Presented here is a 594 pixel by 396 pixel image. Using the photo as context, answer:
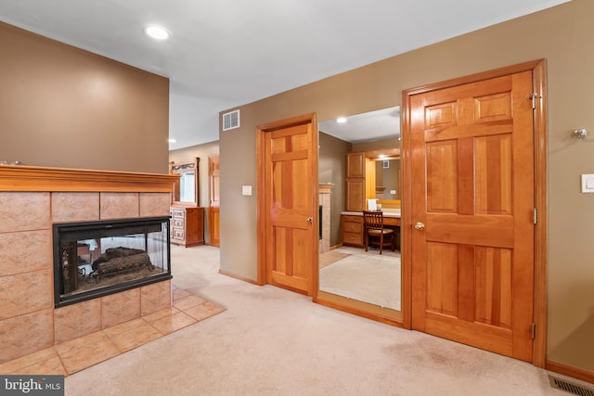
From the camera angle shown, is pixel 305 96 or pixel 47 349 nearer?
pixel 47 349

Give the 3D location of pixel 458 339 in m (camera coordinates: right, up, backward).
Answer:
(1.31, -1.15, -2.15)

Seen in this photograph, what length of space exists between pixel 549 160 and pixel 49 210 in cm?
368

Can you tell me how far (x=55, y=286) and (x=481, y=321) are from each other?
3352 mm

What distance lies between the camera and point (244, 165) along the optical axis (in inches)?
145

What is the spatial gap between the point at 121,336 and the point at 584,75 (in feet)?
12.8

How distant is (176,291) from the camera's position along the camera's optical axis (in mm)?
3234

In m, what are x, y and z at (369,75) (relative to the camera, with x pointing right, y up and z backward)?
(0.71, 1.19, -2.58)

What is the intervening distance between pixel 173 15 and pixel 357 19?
1343mm

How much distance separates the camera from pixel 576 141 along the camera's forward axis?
5.71ft

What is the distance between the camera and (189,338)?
7.23 ft

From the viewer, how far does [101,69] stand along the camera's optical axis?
2.50 m

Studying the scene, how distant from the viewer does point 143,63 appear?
103 inches

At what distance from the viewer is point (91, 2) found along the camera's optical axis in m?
1.78

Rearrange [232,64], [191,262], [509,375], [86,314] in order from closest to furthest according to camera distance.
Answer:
[509,375]
[86,314]
[232,64]
[191,262]

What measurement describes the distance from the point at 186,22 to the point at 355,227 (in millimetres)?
2652

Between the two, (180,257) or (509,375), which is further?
(180,257)

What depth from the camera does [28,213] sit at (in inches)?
77.4

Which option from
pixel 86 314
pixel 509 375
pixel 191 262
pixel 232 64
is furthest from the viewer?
pixel 191 262

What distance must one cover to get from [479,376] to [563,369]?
1.87 ft

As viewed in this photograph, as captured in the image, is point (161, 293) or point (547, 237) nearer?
point (547, 237)

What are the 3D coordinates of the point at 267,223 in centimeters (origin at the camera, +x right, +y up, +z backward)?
(-39, -33, -351)

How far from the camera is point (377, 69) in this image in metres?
2.53
